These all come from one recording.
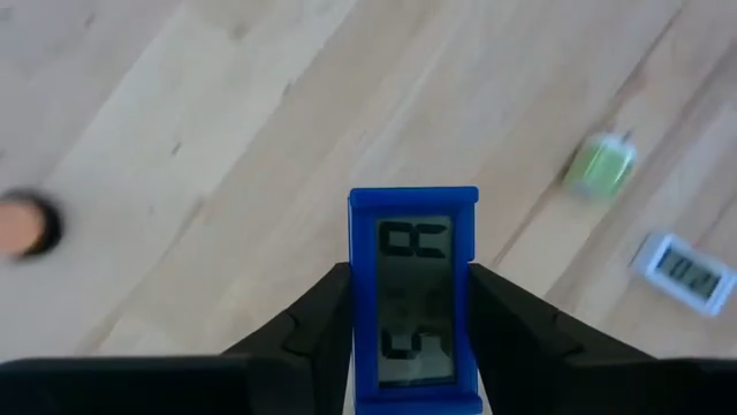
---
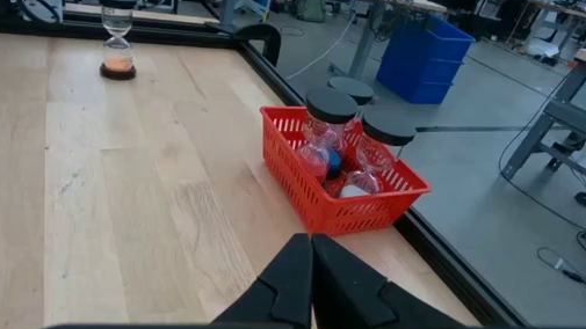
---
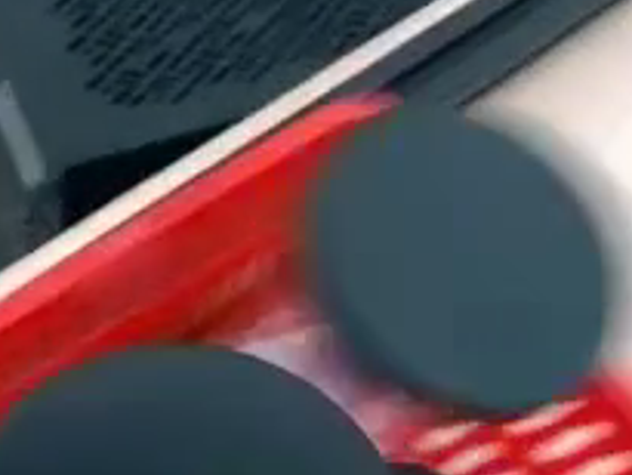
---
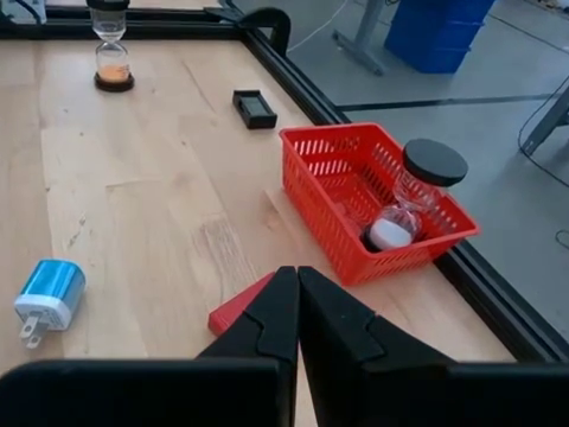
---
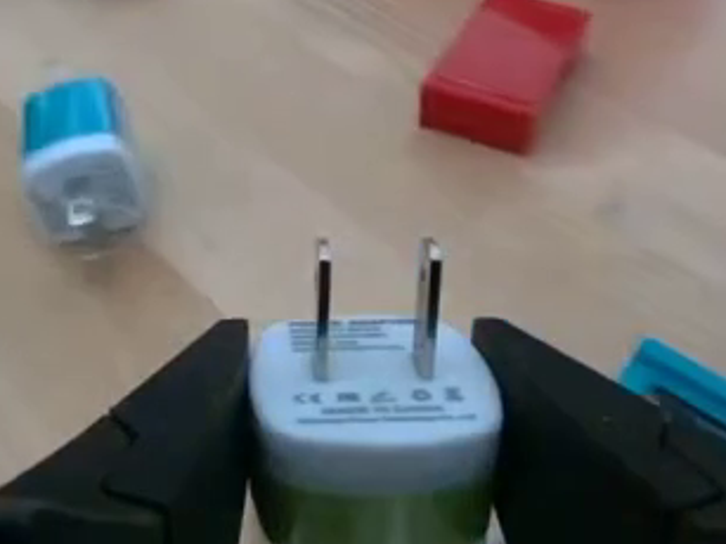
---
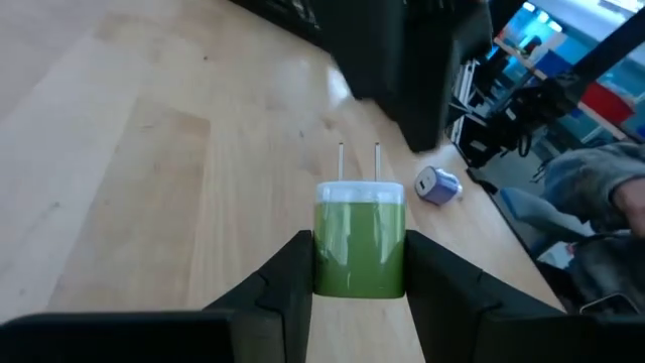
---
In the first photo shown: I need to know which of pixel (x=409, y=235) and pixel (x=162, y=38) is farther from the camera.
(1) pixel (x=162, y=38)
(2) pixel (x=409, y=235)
(1) pixel (x=162, y=38)
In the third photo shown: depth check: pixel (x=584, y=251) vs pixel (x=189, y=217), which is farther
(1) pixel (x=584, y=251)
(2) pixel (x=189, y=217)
(2) pixel (x=189, y=217)
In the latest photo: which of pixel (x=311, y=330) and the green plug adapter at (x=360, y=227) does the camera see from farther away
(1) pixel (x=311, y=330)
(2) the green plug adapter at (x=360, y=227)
(1) pixel (x=311, y=330)
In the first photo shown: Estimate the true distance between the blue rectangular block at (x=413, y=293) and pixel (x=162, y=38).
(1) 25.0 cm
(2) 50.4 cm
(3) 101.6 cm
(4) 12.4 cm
(1) 25.0 cm
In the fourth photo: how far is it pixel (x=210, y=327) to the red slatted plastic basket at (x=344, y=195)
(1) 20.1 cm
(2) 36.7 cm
(1) 20.1 cm
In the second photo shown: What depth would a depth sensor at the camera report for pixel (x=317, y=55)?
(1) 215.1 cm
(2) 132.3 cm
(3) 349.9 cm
(3) 349.9 cm
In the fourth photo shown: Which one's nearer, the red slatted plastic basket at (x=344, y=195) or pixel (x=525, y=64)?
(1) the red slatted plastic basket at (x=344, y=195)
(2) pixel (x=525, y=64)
(1) the red slatted plastic basket at (x=344, y=195)
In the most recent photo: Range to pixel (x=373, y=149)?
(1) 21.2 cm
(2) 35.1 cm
(2) 35.1 cm
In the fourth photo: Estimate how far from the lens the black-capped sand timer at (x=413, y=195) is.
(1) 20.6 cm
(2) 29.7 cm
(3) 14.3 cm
(2) 29.7 cm
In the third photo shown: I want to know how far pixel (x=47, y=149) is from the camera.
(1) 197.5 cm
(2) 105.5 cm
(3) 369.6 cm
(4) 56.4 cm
(4) 56.4 cm
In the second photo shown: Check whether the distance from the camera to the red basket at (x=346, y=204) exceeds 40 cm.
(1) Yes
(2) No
(2) No
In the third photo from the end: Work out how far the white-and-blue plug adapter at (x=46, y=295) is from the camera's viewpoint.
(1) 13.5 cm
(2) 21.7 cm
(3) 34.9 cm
(2) 21.7 cm
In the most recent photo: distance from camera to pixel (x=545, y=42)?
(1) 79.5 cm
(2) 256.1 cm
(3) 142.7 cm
(2) 256.1 cm
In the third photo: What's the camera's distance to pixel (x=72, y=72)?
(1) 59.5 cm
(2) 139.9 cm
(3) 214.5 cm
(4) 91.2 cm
(1) 59.5 cm
